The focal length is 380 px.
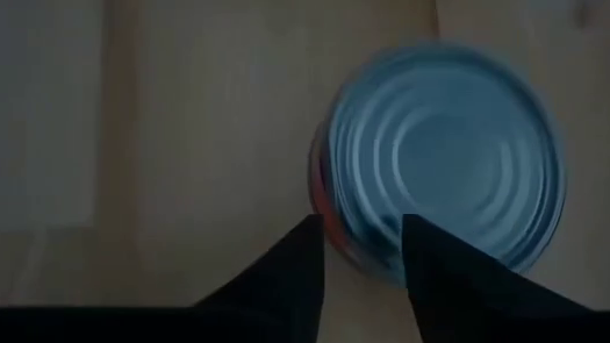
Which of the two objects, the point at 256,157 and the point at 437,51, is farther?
the point at 256,157

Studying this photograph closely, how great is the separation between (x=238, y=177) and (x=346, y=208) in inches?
2.00

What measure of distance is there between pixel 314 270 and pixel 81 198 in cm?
9.8

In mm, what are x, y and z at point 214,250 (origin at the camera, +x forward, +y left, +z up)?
(137, 32, -28)

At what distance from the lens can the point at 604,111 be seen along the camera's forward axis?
16.4 centimetres

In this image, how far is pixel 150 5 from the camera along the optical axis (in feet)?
0.495

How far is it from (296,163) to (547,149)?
0.086 metres

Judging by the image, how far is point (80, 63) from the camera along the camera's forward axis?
0.144m

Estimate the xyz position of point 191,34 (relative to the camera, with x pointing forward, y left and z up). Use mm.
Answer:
(150, 45, 54)

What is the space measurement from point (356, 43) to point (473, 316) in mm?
123

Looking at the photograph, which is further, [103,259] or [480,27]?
[480,27]

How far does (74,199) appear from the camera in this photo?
0.136 metres

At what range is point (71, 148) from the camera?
5.46 inches

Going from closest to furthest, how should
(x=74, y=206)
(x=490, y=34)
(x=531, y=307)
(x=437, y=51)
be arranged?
(x=531, y=307), (x=437, y=51), (x=74, y=206), (x=490, y=34)

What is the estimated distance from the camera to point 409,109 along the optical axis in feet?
0.368

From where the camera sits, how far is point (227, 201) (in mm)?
141

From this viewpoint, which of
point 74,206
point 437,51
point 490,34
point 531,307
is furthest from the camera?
point 490,34

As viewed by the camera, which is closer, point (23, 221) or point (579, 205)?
point (23, 221)

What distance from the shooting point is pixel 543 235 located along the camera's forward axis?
112 millimetres

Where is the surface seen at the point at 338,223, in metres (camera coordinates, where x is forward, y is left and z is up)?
(0.112, -0.010, -0.016)

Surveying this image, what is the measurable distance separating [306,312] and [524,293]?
0.039m

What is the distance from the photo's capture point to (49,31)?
0.476ft

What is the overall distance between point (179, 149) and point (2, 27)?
0.079m
